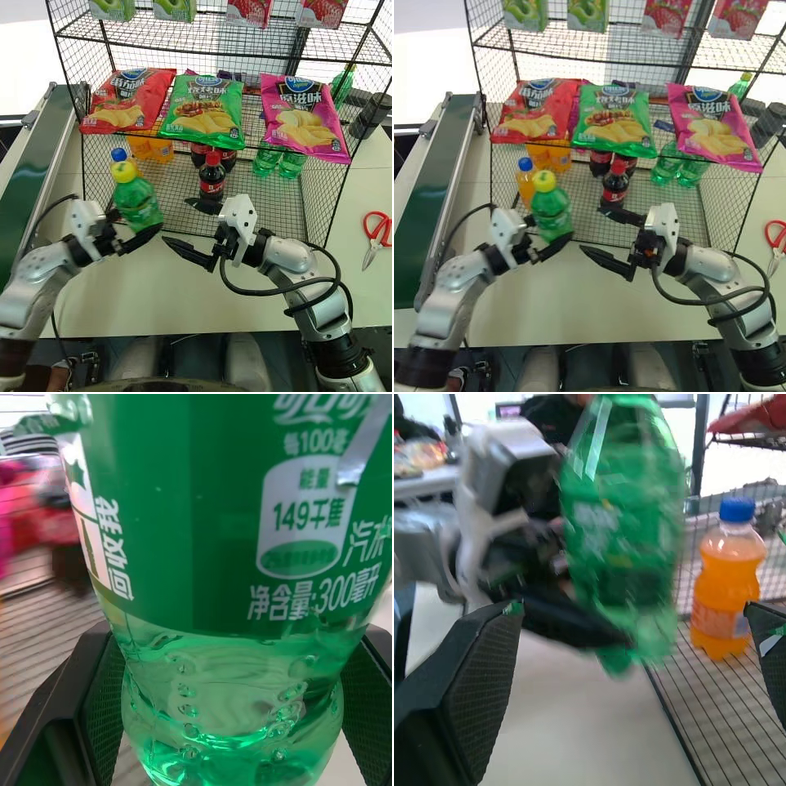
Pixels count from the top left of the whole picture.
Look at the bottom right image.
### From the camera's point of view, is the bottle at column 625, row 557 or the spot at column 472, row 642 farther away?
the bottle at column 625, row 557

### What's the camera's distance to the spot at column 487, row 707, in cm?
7.4 cm

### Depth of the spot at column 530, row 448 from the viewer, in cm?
16.2 cm

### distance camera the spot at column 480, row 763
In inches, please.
2.8 in

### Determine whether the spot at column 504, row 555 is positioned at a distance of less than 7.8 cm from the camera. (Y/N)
N

